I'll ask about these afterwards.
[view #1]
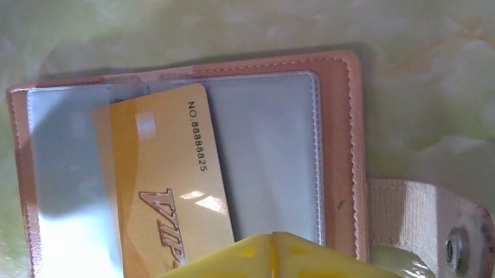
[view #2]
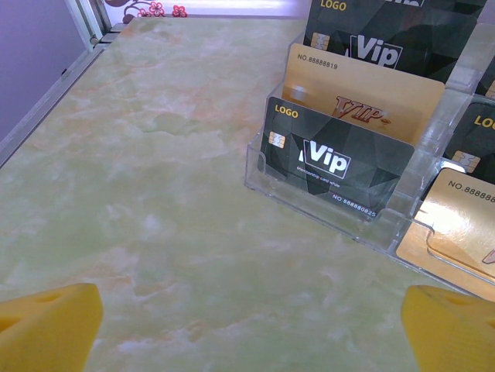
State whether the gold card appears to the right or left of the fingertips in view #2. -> Right.
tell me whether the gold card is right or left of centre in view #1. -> Left.
